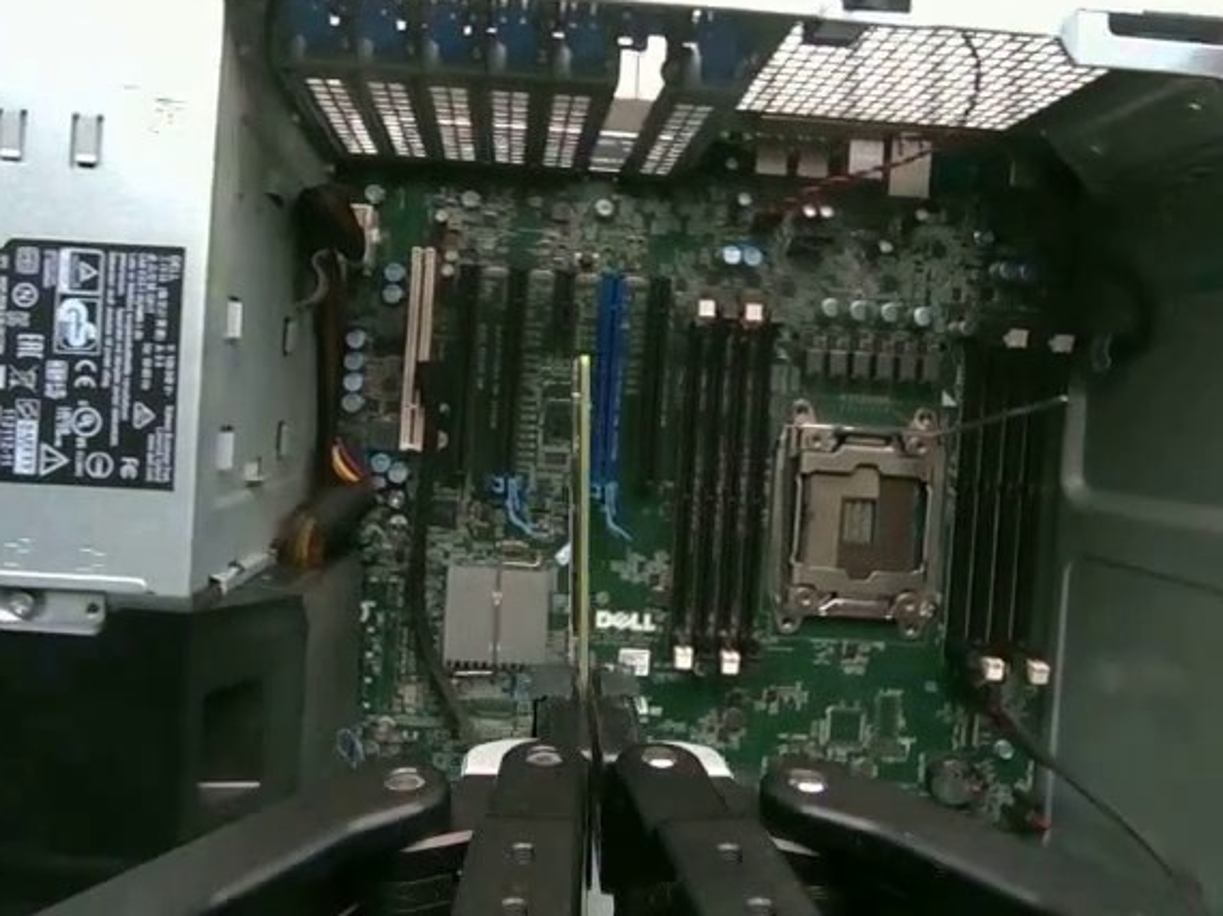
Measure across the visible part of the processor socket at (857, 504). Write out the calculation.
Real size ≈ 8.3 cm
Endpoints: (852, 615), (862, 427)
Apparent size = √((862 − 852)² + (615 − 427)²) = 188 px
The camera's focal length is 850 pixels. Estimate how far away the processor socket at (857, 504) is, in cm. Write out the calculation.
Depth = focal length × real size ÷ apparent size = 850 × 8.3 ÷ 188 = 37.5 cm
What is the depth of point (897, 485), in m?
0.37
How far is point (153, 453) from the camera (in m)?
0.22
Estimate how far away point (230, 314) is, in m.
0.24
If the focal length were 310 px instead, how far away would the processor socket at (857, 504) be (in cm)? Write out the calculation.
Depth = focal length × real size ÷ apparent size = 310 × 8.3 ÷ 188 = 13.7 cm
